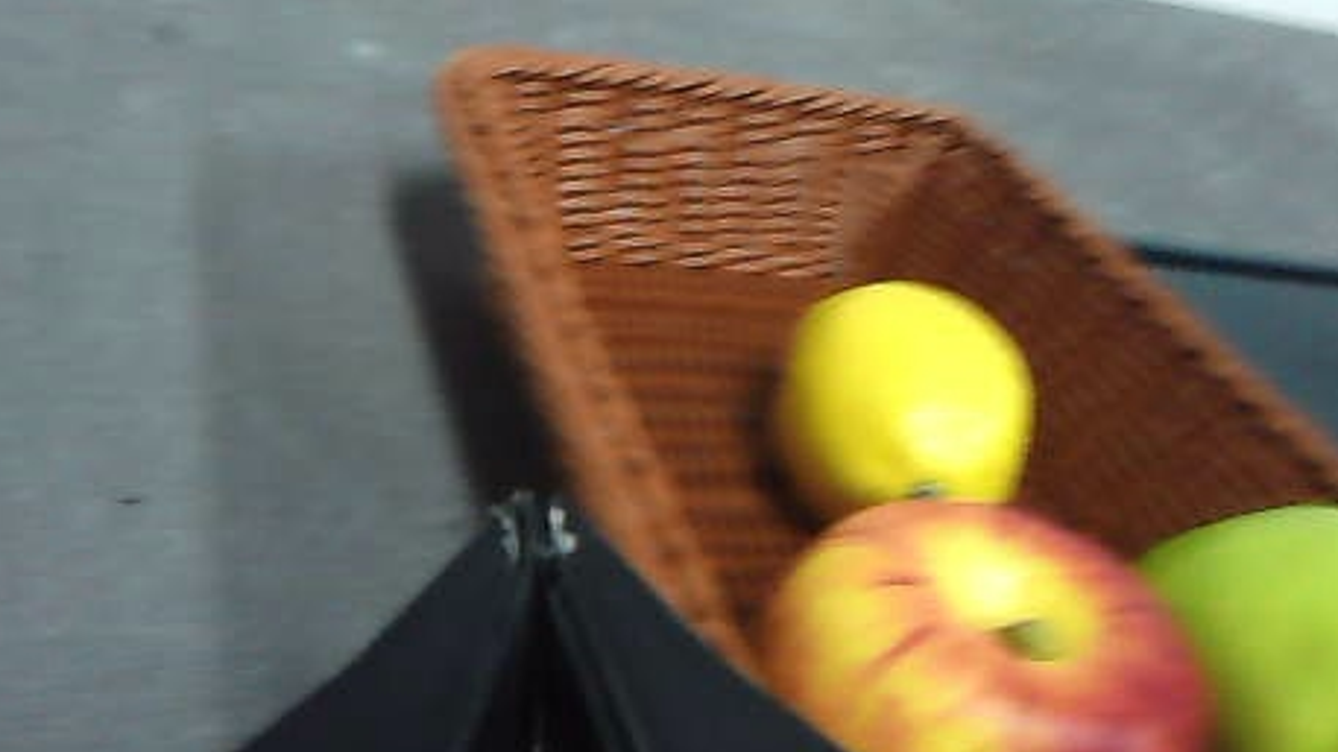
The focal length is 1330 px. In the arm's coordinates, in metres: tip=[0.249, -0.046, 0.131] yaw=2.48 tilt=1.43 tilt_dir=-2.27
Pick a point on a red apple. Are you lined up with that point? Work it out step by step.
Red apple: pixel (988, 651)
Where the gripper would land, going straight down: below the image
Offset right in the image ≈ 0.085 m
Offset up in the image ≈ 0.052 m
Image right, in the arm's axes = (cos(yaw), sin(yaw)) = (cos(2.48), sin(2.48)) = (-0.789, 0.614)
Image up, in the arm's axes = (-sin(yaw), cos(yaw)) = (-0.614, -0.789)
Move = offset right × image right + offset up × image up = 0.085 × (-0.789, 0.614) + 0.052 × (-0.614, -0.789) = (-0.099, 0.011) m
Target = tip + move = (0.249, -0.046) + (-0.099, 0.011) = (0.150, -0.035) m
Length of the move = √((-0.099)² + 0.011²) = 0.100 m
Lined up (within 0.02 m)? 0.100 ≥ 0.02, so no
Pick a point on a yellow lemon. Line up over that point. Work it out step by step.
Yellow lemon: pixel (900, 399)
Where the gripper would land, going straight down: below the image
Offset right in the image ≈ 0.099 m
Offset up in the image ≈ 0.144 m
Image right, in the arm's axes = (cos(yaw), sin(yaw)) = (cos(2.48), sin(2.48)) = (-0.789, 0.614)
Image up, in the arm's axes = (-sin(yaw), cos(yaw)) = (-0.614, -0.789)
Move = offset right × image right + offset up × image up = 0.099 × (-0.789, 0.614) + 0.144 × (-0.614, -0.789) = (-0.167, -0.053) m
Target = tip + move = (0.249, -0.046) + (-0.167, -0.053) = (0.082, -0.099) m
Length of the move = √((-0.167)² + (-0.053)²) = 0.175 m
Lined up before moving (within 0.02 m)? 0.175 ≥ 0.02, so no
